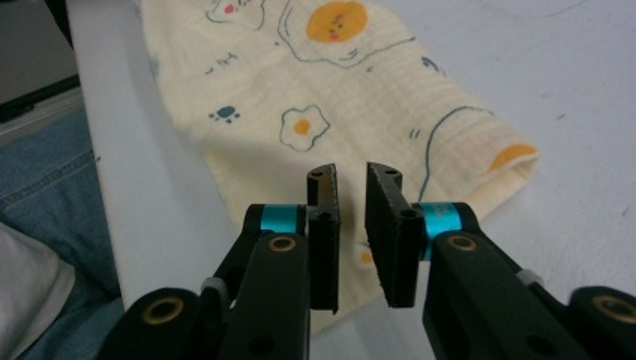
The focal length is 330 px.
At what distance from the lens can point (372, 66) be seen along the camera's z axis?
0.188 metres

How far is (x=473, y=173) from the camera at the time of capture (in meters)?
0.138

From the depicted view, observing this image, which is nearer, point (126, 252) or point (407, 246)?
point (407, 246)

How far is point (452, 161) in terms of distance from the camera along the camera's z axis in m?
0.144

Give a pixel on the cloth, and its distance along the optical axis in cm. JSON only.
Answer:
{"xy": [300, 74], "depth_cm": 20.5}

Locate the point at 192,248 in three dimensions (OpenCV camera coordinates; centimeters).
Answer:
(-6.0, 3.3, 15.7)

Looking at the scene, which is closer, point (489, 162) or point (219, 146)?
point (489, 162)

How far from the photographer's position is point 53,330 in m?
0.253

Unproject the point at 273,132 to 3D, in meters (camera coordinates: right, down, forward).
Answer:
(-0.025, -0.026, 0.185)

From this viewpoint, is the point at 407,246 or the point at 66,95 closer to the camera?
the point at 407,246

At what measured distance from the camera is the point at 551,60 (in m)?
0.179

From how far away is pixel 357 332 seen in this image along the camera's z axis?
12.6cm

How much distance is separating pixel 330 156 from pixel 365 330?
83 millimetres

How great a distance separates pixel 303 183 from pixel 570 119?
0.443ft

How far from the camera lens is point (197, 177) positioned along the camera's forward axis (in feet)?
0.584

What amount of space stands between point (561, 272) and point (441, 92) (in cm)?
9.5

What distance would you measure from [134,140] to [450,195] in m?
0.184

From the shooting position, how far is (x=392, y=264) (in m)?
0.077
